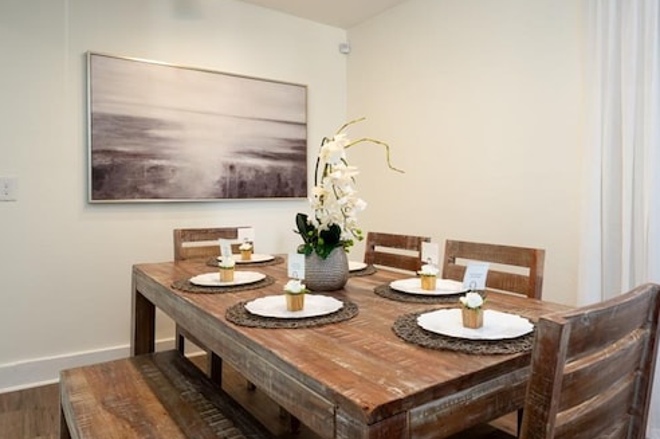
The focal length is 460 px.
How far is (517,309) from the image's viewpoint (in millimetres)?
1345

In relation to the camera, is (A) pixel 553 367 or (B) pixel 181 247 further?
(B) pixel 181 247

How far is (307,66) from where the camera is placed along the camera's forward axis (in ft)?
11.9

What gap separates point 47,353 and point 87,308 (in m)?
0.31

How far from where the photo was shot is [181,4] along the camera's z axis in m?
3.04

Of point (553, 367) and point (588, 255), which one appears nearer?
point (553, 367)

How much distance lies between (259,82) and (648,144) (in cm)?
250

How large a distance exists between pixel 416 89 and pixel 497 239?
1209 millimetres

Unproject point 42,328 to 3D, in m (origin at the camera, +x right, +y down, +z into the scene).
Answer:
(-1.63, 0.61, 2.77)

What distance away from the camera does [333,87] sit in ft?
12.4

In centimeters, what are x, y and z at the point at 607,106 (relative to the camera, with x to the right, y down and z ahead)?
(127, -52, 199)

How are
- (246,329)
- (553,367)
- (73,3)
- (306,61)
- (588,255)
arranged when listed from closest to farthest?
1. (553,367)
2. (246,329)
3. (588,255)
4. (73,3)
5. (306,61)

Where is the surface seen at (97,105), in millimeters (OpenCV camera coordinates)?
(-1368, -679, 2781)

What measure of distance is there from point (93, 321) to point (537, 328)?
2.84 metres

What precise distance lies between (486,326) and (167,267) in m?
1.45

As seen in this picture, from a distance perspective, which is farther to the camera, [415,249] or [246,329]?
[415,249]

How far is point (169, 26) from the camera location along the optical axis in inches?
118

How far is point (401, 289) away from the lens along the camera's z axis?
157cm

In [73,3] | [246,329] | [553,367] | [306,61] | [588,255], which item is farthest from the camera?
[306,61]

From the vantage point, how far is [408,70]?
3.20m

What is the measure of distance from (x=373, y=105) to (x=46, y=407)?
2771 mm

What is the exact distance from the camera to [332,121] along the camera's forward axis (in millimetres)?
3775

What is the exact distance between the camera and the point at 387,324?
1.21 metres
